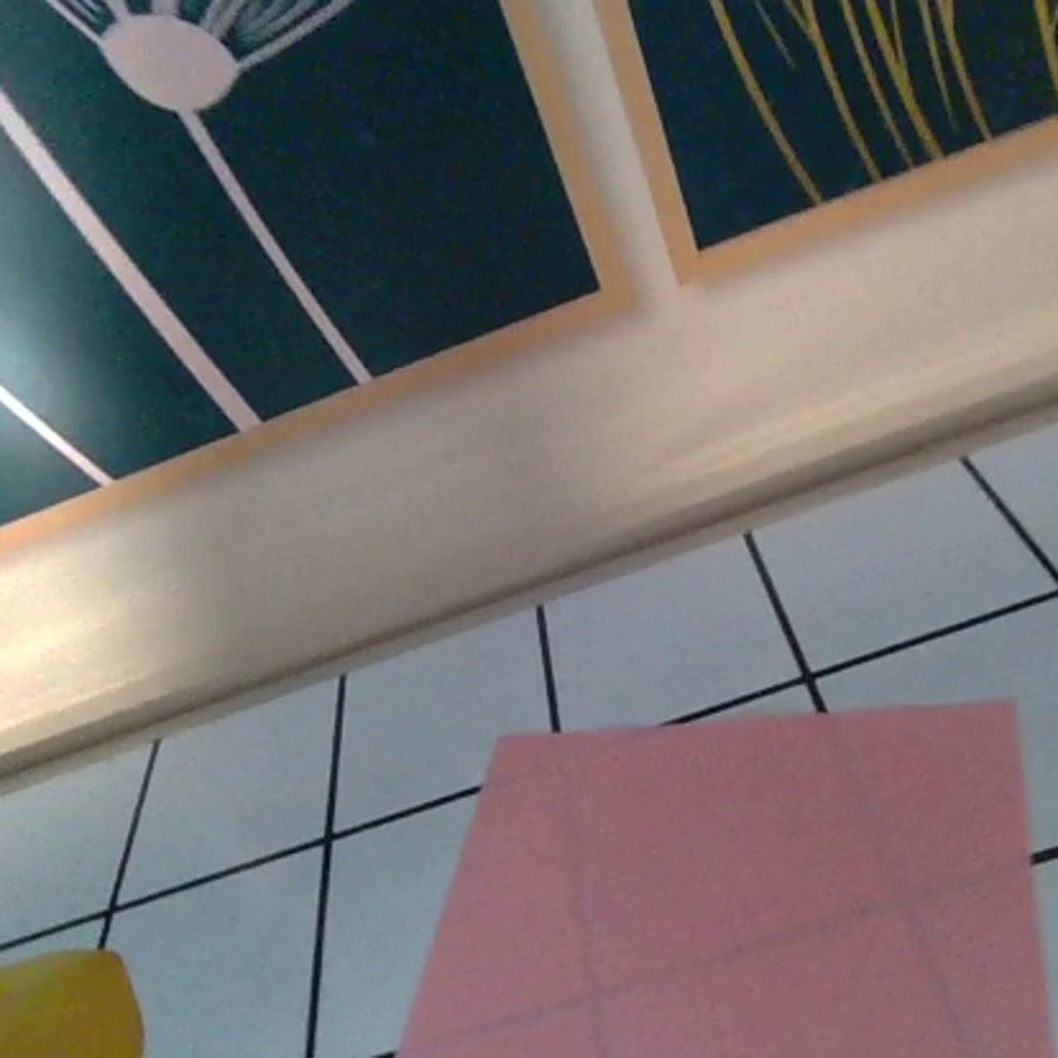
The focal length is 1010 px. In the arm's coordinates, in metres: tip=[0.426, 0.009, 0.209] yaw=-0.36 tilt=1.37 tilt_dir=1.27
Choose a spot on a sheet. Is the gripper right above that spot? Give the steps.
Sheet: pixel (739, 972)
Spot straight below the gripper: below the picture
Gap right in the picture ≈ -0.022 m
Gap up in the picture ≈ 0.123 m
Picture right, in the arm's axes = (cos(yaw), sin(yaw)) = (cos(-0.36), sin(-0.36)) = (0.936, -0.352)
Picture up, in the arm's axes = (-sin(yaw), cos(yaw)) = (0.352, 0.936)
Move = gap right · picture right + gap up · picture up = -0.022 · (0.936, -0.352) + 0.123 · (0.352, 0.936) = (0.023, 0.123) m
Target = tip + move = (0.426, 0.009) + (0.023, 0.123) = (0.449, 0.132) m
Distance to move = √(0.023² + 0.123²) = 0.125 m
Lined up (within 0.02 m)? 0.125 ≥ 0.02, so no
